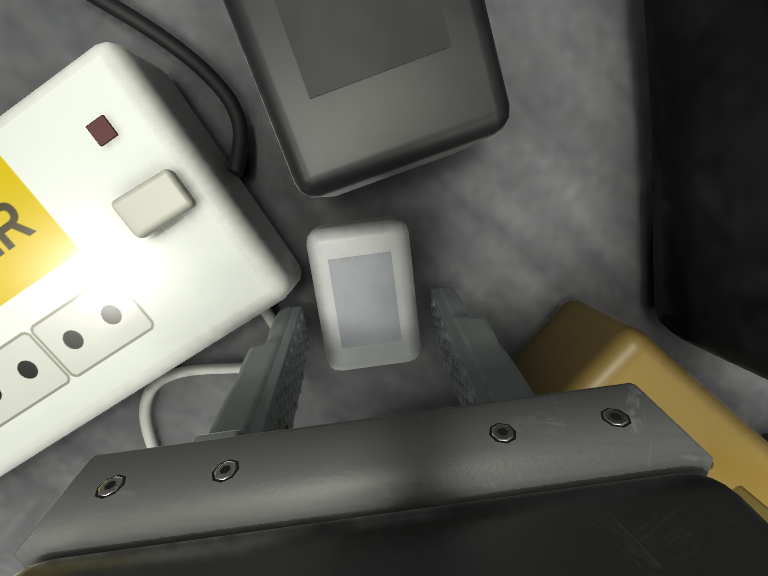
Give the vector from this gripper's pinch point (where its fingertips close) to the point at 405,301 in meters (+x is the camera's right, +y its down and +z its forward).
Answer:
(0.015, -0.007, -0.017)

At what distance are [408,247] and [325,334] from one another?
0.048 metres

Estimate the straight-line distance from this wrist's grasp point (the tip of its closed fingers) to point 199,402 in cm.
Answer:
9.7

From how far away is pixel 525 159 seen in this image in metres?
0.162

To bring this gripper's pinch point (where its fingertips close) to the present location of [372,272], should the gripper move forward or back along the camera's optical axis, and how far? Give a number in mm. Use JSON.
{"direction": "back", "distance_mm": 21}

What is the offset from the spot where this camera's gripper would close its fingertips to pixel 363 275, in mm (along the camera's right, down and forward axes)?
(-1, -18, -21)

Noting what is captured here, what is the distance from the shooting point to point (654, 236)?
162 millimetres

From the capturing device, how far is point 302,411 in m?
0.187

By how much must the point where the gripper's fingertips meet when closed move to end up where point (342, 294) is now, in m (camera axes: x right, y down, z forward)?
(-0.009, -0.010, -0.019)

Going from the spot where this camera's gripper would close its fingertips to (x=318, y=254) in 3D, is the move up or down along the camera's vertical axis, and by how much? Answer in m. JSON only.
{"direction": "up", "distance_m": 0.025}

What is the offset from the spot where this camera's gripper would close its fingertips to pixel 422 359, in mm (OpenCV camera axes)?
(25, 22, 20)

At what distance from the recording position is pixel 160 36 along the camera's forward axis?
0.140 meters

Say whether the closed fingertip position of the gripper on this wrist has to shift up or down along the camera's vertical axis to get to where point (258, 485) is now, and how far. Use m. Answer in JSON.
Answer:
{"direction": "down", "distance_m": 0.021}

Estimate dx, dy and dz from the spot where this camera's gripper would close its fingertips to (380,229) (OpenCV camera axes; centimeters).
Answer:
(0.5, -3.5, -2.4)

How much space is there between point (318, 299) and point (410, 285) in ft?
0.120

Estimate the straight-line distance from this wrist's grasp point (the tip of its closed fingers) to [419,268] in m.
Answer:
0.033

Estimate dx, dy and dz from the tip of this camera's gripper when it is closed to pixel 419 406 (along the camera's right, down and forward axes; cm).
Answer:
(2.4, 4.7, 2.6)

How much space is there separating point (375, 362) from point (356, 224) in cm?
5.6

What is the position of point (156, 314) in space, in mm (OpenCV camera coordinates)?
(-82, 10, 135)

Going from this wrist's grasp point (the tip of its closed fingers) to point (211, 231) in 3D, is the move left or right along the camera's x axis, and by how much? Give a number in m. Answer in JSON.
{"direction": "left", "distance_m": 0.053}
